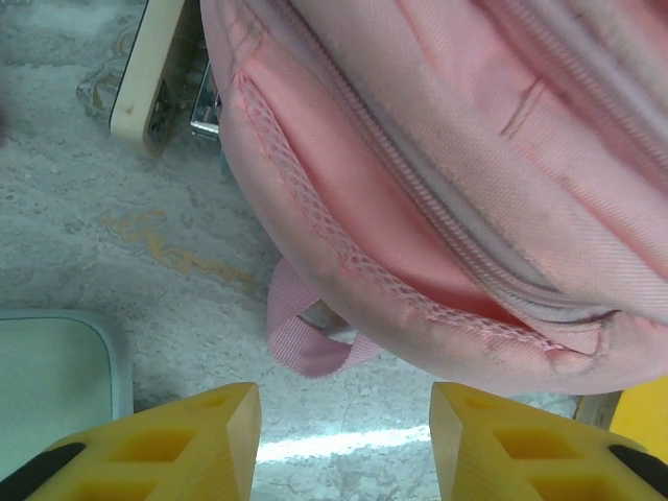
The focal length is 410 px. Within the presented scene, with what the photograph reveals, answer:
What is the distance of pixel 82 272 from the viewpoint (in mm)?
176

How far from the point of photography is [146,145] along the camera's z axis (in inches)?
6.40

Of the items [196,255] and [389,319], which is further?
[196,255]

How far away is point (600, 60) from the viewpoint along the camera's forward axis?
93 millimetres

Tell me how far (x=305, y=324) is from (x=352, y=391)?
41 mm

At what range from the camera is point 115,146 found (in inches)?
7.15

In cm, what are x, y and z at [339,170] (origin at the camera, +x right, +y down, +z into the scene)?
(0.0, -2.2, 11.1)

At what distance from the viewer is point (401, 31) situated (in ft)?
0.30

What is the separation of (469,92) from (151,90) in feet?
0.40

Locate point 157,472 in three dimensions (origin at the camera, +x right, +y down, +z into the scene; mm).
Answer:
(-26, 32, 58)

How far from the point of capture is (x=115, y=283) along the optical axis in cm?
17.9

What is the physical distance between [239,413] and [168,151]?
145 mm

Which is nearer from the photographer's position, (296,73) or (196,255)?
(296,73)

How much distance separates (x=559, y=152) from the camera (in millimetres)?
96

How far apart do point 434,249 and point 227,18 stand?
0.08m

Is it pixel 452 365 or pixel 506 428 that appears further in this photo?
pixel 452 365

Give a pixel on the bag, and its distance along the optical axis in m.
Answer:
[470,157], 0.093 m

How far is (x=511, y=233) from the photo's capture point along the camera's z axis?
0.10 metres
